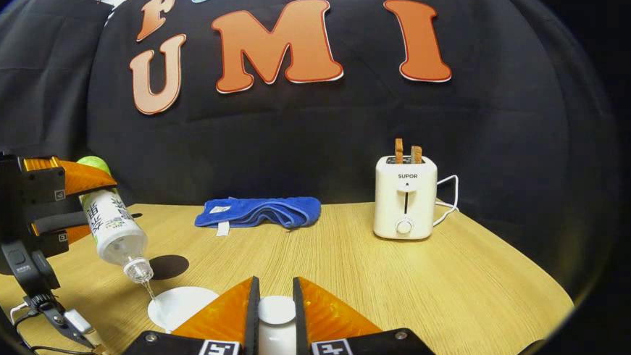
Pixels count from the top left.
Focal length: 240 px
From this vantage point, how far off is the lid at <277, 310>? 10.6 cm.
From this vantage point, how far off is the spot at <448, 129>? 54.1 cm.
From this vantage point, how far off is the spot at <393, 52>? 49.9 cm.
From this vantage point, how far off is the spot at <432, 237>? 41.8 cm.
From this vantage point, how far off is the spot at <277, 153>? 63.9 cm.
